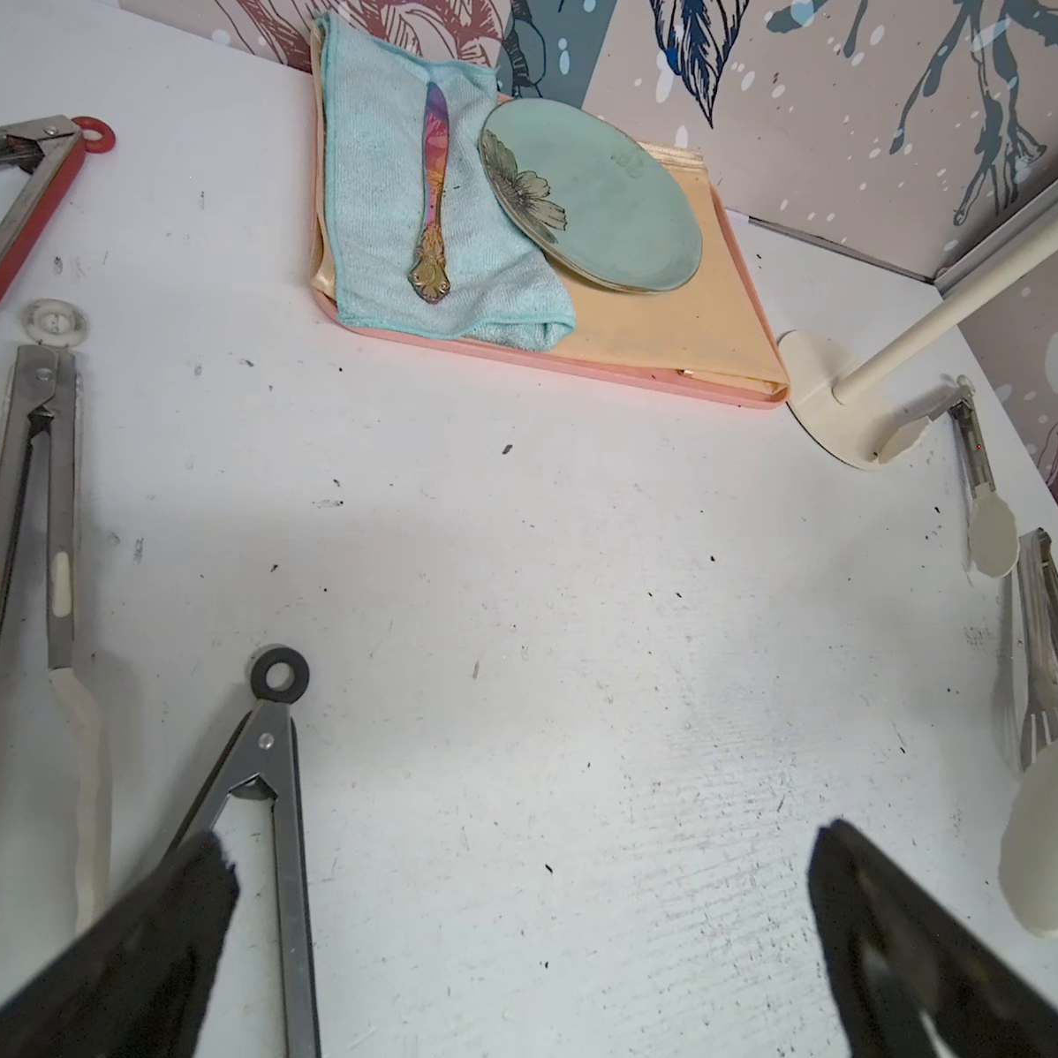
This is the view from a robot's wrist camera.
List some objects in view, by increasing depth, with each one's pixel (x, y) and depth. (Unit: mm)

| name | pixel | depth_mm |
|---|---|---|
| light blue towel | [504, 291] | 365 |
| ornate butter knife | [428, 277] | 376 |
| light green plate | [591, 197] | 493 |
| white silicone tongs | [993, 541] | 507 |

